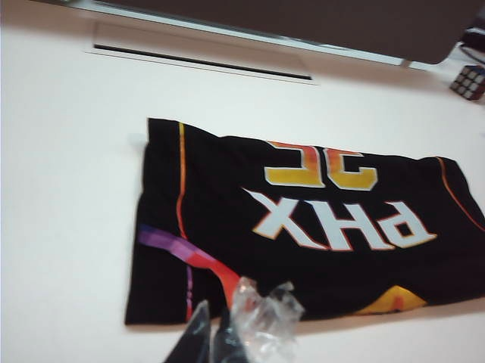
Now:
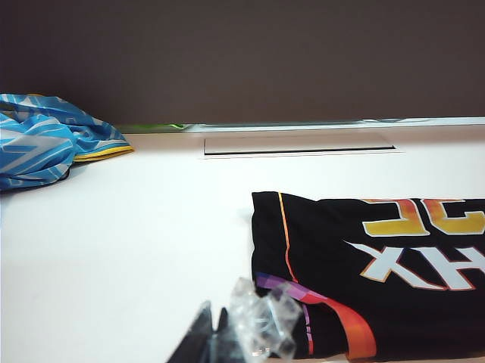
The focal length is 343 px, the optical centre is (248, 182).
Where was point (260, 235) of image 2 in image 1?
[151, 176]
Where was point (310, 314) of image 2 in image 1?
[193, 278]
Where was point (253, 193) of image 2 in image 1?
[150, 120]
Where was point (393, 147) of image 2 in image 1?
[309, 77]
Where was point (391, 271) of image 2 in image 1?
[282, 227]
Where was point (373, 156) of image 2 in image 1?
[288, 84]
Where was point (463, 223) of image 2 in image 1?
[356, 178]
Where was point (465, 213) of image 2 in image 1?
[360, 168]
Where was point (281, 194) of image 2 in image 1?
[183, 126]
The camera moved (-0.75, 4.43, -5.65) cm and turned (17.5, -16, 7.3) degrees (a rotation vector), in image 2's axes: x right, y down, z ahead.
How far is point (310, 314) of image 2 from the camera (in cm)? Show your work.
In image 1: (193, 278)
Lens distortion: small
With the camera's turn undone = (193, 278) rotated by (-17.5, 16, -7.3) degrees = (311, 407)
Parallax in y = 407 − 314 = 93 px
Pixels from centre = 407 − 182 = 225 px
Depth = (focal length × move down − pixels from centre × move ahead) / parallax = (343 × 4.43 − 225 × (-5.65)) / 93 = (1519.49 − (-1271.25)) / 93 = 2790.74 / 93 = 30.0 cm
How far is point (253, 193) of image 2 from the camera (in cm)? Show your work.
In image 1: (150, 120)
Lens distortion: small
With the camera's turn undone = (150, 120) rotated by (-17.5, 16, -7.3) degrees = (249, 233)
Parallax in y = 233 − 193 = 40 px
Pixels from centre = 233 − 182 = 51 px
Depth = (focal length × move down − pixels from centre × move ahead) / parallax = (343 × 4.43 − 51 × (-5.65)) / 40 = (1519.49 − (-288.15)) / 40 = 1807.64 / 40 = 45.2 cm
